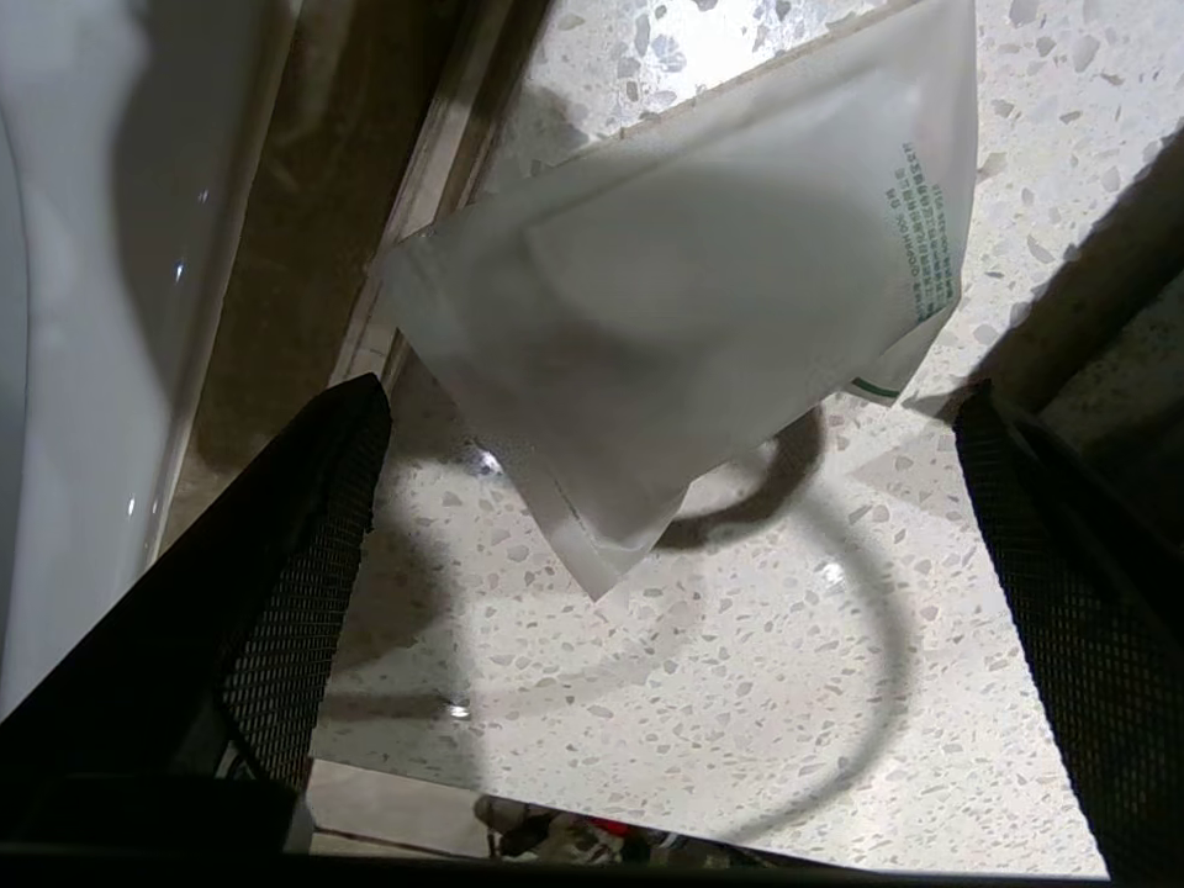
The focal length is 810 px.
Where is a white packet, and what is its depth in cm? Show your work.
Location: (709, 273)
Endpoints: (478, 434), (974, 98)
Span in the image = sqrt((974 - 478)**2 + (434 - 98)**2) = 599 px
True span ~ 9.2 cm
Distance from the camera = focal length * true span / span in the image = 810 * 9.2 / 599 = 12.4 cm
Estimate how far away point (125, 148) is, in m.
0.328
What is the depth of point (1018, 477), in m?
0.104
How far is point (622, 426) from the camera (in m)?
0.130
